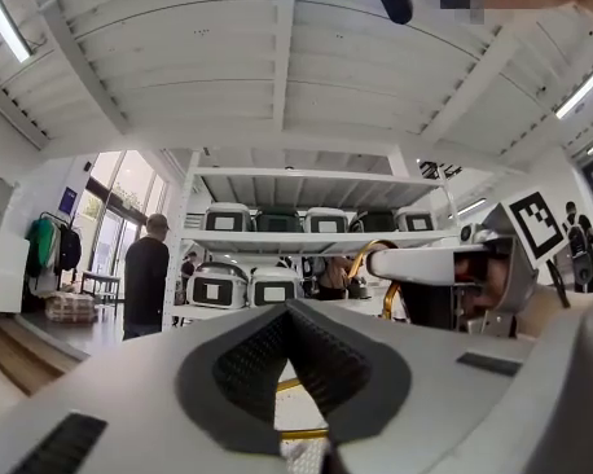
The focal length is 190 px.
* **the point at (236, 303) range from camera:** 101.1 cm
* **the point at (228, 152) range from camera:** 463.4 cm
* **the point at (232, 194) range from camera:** 145.2 cm
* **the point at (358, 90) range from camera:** 153.0 cm
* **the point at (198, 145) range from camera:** 176.9 cm
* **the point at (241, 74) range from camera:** 129.2 cm
